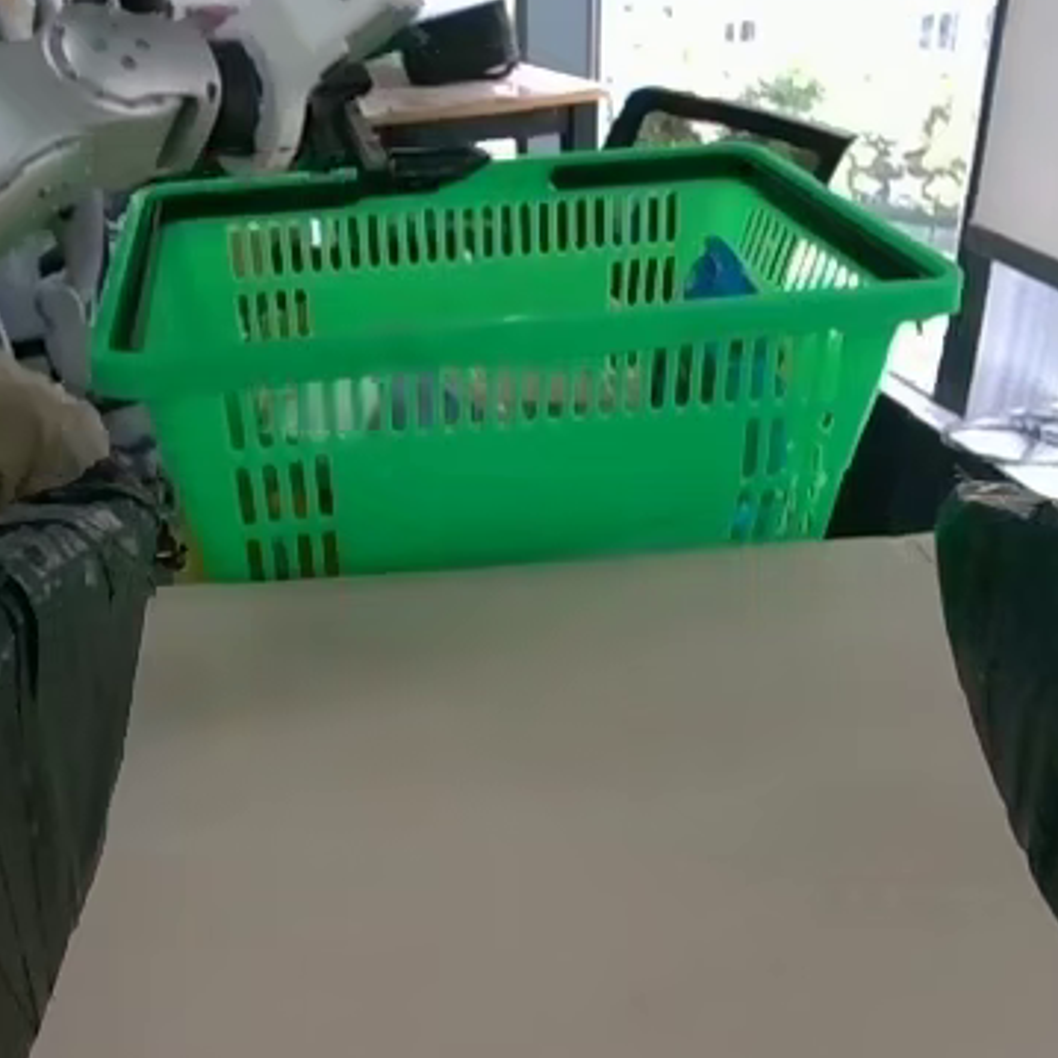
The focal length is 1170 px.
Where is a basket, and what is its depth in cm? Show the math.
Location: (646, 417)
Opposite edges: (105, 391), (895, 332)
Apparent size = sqrt((895 - 105)^2 + (391 - 332)^2) = 792 px
Actual size ≈ 35.6 cm
Distance = focal length * actual size / apparent size = 1170 * 35.6 / 792 = 52.6 cm
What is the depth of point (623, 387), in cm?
53.9
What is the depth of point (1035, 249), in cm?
110.2
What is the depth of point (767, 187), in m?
0.72
